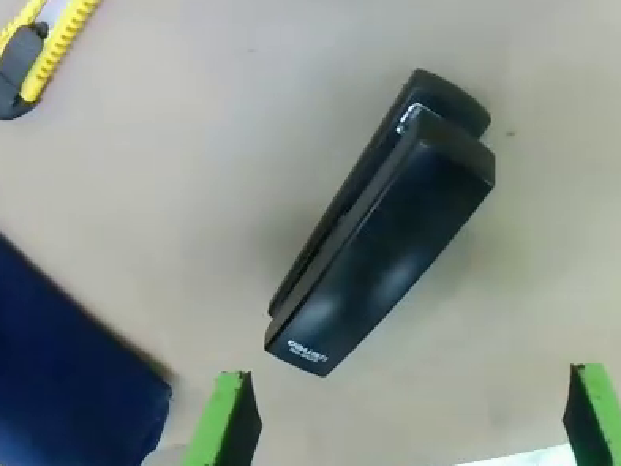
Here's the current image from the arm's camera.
Next, the distance between point (41, 258) and point (477, 454).
A: 9.4 inches B: 5.1 inches C: 17.5 inches D: 32.4 inches
Answer: A: 9.4 inches
Quick one: point (195, 275) or point (323, 131), which is farther out from the camera?
A: point (195, 275) B: point (323, 131)
Answer: A: point (195, 275)
depth of point (477, 454)
A: 49.8 inches B: 23.2 inches C: 10.8 inches
Answer: C: 10.8 inches
what depth is point (13, 446) at
A: 7.7 inches B: 3.5 inches
Answer: A: 7.7 inches
How far is point (41, 258) from me, looking through this camera?
A: 15.7 inches B: 9.7 inches C: 6.0 inches D: 3.7 inches
Answer: B: 9.7 inches
